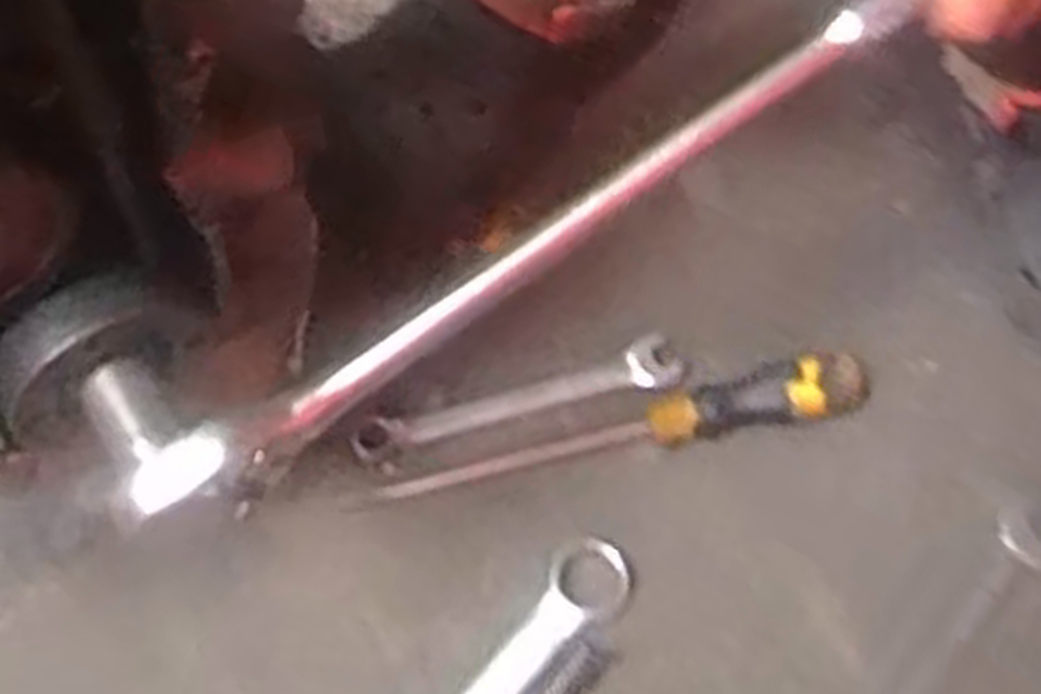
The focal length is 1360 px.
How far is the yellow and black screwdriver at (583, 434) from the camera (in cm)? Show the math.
Edges: (357, 461), (871, 381)
Actual size across the line of sight ~ 24.8 cm
Size in pixels = sqrt((871 - 357)**2 + (461 - 381)**2) = 520 px
Depth = focal length * actual size / size in pixels = 1360 * 24.8 / 520 = 64.9 cm
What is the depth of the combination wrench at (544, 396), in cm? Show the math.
Edges: (354, 451), (678, 356)
Actual size across the line of sight ~ 16.3 cm
Size in pixels = sqrt((678 - 354)**2 + (451 - 356)**2) = 338 px
Depth = focal length * actual size / size in pixels = 1360 * 16.3 / 338 = 65.6 cm
